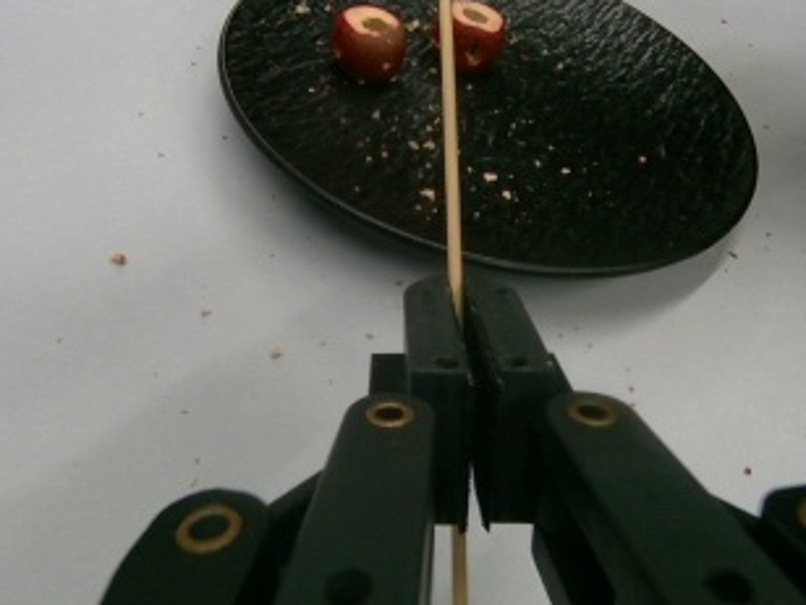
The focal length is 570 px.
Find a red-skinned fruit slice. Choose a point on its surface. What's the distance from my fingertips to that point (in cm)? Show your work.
Where the fingertips would meet: at (444, 328), depth: about 11.4 cm
Red-skinned fruit slice: at (370, 32), depth: about 21.2 cm
Forward = object depth - fingertip depth = 21.2 - 11.4 = 9.8 cm
Right of the fingertips: about -1.9 cm
Down from the fingertips: about -10.4 cm
Distance = sqrt(forward^2 + right^2 + down^2) = sqrt(9.8^2 + (-1.9)^2 + (-10.4)^2) = 14.4 cm
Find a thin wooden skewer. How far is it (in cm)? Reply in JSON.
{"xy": [459, 289], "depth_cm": 10.5}
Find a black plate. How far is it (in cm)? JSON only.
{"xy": [608, 155], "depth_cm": 22.0}
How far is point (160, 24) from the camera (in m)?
0.244
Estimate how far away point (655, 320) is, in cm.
18.6
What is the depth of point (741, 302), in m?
0.197
